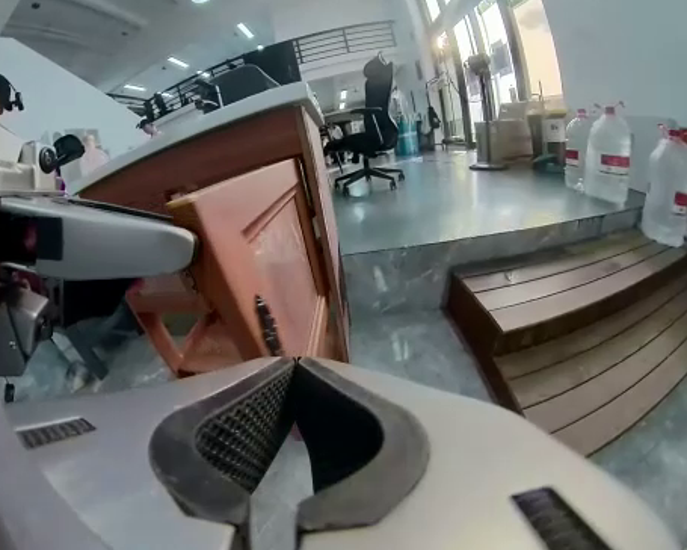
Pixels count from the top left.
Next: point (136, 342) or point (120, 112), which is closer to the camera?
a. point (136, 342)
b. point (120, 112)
a
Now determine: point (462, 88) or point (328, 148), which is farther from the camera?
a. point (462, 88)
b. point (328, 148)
a
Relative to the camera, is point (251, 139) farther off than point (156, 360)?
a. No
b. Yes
a
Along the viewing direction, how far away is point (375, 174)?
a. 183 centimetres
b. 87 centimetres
a
